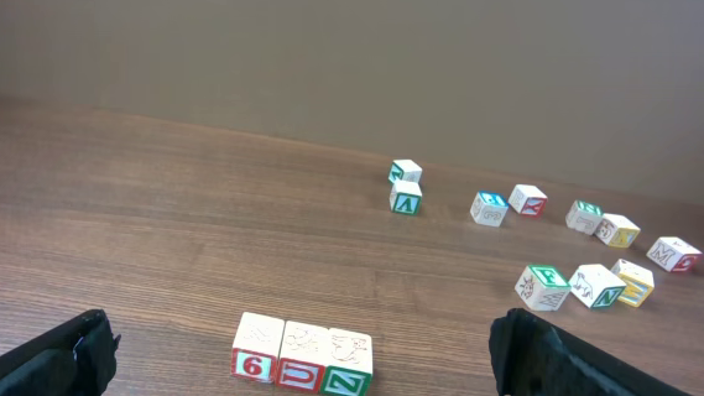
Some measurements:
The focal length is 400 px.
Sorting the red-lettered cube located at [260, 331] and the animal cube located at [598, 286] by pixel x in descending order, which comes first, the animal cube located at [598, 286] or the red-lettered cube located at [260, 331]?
the animal cube
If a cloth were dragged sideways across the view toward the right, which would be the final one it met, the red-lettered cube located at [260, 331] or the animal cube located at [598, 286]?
the animal cube
